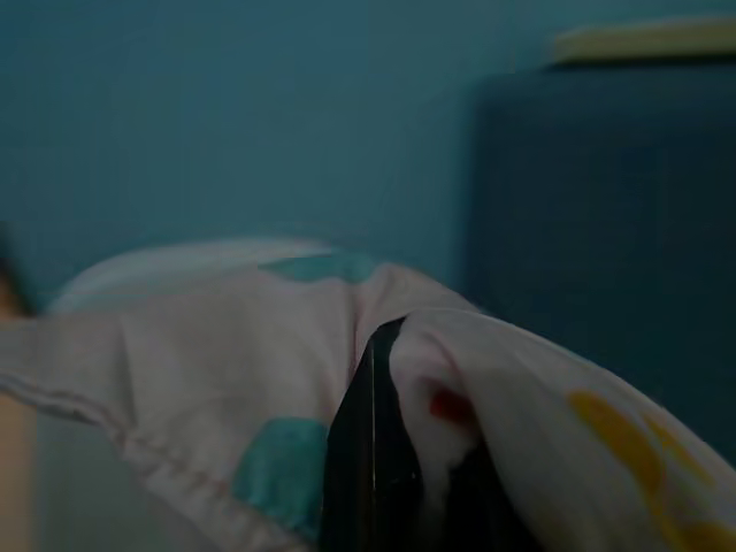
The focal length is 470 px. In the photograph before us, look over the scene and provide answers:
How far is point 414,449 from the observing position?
67mm

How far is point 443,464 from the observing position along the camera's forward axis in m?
0.065

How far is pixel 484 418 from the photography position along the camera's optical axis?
2.70 inches

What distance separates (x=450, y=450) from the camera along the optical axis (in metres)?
0.066

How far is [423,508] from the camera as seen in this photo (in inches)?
2.46

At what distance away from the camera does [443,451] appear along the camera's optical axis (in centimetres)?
6.6

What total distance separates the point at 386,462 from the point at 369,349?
1.8 cm

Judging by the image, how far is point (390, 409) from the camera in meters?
0.070

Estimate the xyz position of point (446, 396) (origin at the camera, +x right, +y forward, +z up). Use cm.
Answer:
(1.2, 7.1, -1.9)

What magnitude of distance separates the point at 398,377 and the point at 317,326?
44 millimetres

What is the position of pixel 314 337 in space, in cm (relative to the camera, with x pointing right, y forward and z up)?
(-1.3, 11.1, -1.6)

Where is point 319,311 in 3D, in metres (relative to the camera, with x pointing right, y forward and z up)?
(-0.012, 0.117, -0.010)

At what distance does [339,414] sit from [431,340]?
0.73 inches

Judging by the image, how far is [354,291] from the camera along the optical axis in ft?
0.399

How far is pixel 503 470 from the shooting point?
0.211ft
